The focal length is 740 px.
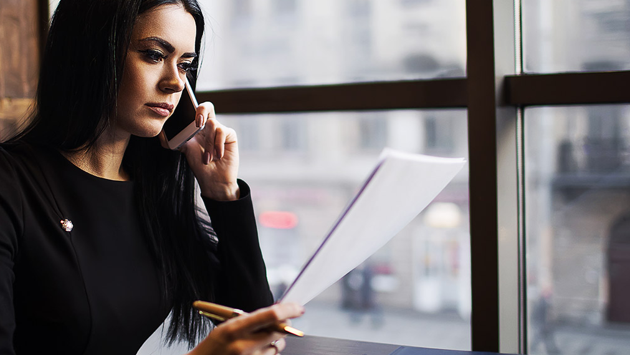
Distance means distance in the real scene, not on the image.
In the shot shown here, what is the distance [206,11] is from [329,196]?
660 millimetres

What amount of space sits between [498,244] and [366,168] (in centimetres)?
57

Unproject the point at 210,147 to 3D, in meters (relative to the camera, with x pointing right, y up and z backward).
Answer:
(-0.21, 0.06, -1.45)

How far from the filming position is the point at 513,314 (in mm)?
1639

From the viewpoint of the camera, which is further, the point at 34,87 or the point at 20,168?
the point at 34,87

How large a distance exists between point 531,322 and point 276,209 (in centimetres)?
82

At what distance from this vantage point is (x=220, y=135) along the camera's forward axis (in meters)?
1.43

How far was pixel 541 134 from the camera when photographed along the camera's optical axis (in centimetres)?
167

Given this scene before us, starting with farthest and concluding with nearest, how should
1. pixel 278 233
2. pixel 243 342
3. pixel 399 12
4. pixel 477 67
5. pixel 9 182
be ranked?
pixel 278 233, pixel 399 12, pixel 477 67, pixel 9 182, pixel 243 342

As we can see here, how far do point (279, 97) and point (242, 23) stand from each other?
36cm

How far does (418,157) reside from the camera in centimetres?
86

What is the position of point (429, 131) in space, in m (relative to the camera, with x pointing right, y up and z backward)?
(0.28, 0.11, -1.83)

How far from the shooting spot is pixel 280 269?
222 centimetres

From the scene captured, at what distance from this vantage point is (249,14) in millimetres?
2119

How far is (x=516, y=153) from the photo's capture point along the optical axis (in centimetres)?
166

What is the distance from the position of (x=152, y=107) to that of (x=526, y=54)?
0.86m

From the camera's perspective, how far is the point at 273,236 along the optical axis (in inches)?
88.0

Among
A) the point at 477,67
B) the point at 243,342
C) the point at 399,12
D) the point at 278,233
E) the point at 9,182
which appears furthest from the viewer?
the point at 278,233

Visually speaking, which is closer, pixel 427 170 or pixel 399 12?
pixel 427 170

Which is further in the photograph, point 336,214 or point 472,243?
point 336,214

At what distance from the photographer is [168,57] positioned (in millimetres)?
1312

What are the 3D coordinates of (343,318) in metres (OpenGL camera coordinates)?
(0.08, -0.40, -2.09)

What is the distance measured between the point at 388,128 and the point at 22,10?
1.11 metres
